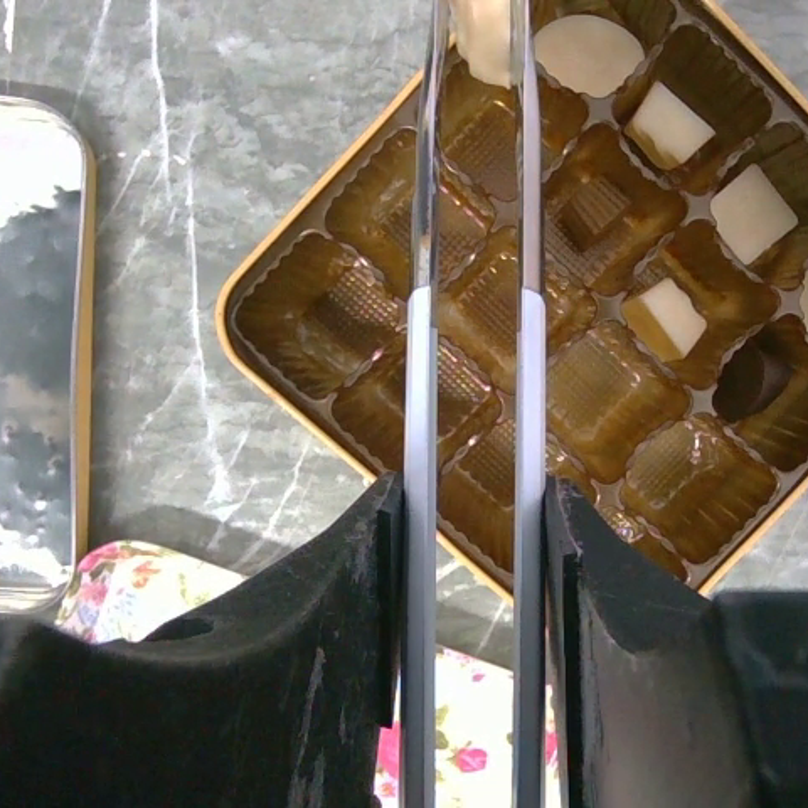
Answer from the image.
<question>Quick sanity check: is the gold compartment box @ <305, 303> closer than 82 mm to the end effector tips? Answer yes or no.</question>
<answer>no</answer>
